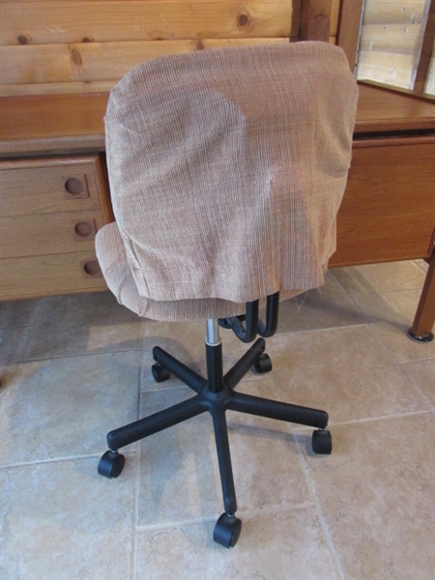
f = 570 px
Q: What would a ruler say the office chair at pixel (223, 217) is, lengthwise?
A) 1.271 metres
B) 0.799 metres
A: B)
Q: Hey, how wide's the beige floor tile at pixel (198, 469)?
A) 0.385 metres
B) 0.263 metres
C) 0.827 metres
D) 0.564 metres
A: A)
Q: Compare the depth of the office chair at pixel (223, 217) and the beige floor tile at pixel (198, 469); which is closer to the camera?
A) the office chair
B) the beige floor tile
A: A)
